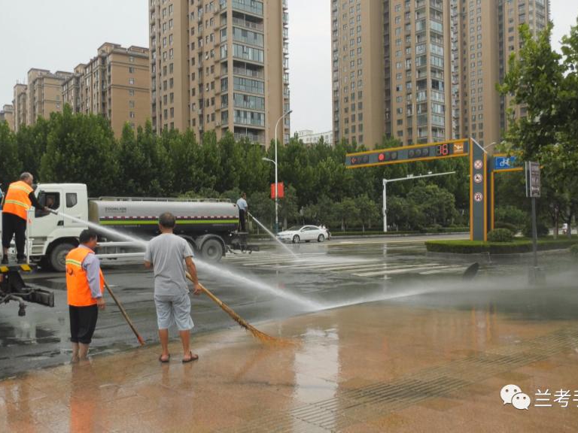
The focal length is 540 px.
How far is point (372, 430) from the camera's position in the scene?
4.18 metres

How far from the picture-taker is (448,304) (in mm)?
10488

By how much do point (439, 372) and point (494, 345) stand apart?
1.60 meters

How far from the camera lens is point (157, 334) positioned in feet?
26.8

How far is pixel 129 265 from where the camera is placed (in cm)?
1996

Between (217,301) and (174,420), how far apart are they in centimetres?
265

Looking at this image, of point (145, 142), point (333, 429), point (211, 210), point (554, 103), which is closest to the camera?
point (333, 429)

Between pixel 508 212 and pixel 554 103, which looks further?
pixel 508 212

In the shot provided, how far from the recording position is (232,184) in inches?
1856

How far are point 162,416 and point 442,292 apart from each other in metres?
9.24

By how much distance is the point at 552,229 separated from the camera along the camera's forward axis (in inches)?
2503

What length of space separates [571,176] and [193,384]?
14766mm

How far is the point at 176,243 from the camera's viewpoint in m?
6.22

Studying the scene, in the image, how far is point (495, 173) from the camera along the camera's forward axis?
123 ft

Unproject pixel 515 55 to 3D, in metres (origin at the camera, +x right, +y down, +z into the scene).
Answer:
(6.03, -4.31, 14.69)

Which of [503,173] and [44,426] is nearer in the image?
[44,426]

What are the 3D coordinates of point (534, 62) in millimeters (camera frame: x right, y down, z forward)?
(6503, -4079, 14604)

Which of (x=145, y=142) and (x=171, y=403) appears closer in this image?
(x=171, y=403)

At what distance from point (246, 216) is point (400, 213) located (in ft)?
140

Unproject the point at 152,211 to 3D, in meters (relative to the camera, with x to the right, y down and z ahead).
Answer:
(-4.80, -0.17, 18.87)

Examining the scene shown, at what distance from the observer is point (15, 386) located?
5406 mm

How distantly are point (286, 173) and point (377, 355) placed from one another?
159 ft

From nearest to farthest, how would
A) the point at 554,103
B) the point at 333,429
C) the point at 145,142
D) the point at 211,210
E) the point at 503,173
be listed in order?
the point at 333,429
the point at 554,103
the point at 211,210
the point at 503,173
the point at 145,142
